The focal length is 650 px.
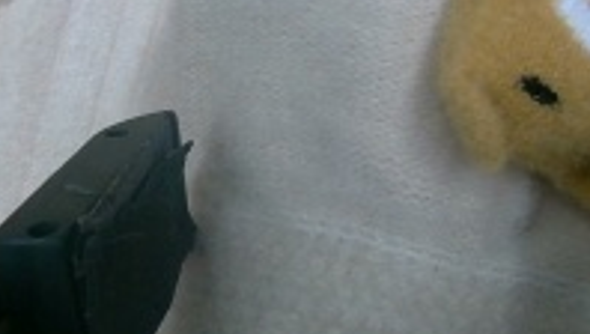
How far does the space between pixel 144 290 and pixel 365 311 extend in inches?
1.14

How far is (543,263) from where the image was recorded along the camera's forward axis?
87mm

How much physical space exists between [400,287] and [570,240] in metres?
0.025

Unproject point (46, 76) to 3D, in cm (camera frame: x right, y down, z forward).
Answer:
(-5.1, -1.9, 14.1)

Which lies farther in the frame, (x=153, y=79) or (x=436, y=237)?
(x=153, y=79)

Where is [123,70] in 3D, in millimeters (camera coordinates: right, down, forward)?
(-35, -20, 140)

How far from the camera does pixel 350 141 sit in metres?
0.089

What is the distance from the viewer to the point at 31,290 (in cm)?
7.1

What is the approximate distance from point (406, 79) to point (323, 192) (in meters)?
0.019

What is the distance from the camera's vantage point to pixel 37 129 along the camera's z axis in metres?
0.139

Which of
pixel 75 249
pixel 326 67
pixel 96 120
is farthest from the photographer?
pixel 96 120

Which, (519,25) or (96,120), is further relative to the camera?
(96,120)

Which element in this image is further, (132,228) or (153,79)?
(153,79)

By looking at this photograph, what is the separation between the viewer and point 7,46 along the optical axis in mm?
142

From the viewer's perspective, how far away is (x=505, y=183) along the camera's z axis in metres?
0.084

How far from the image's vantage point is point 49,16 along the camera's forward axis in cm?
14.2

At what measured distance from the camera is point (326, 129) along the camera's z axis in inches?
3.56

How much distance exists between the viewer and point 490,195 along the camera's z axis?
0.085 metres

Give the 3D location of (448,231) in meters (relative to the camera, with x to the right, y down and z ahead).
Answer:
(0.021, 0.009, 0.086)

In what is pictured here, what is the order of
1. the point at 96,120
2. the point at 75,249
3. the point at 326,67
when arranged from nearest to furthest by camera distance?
the point at 75,249 < the point at 326,67 < the point at 96,120

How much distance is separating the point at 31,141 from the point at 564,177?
106 millimetres

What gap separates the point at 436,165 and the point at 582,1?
0.097 ft
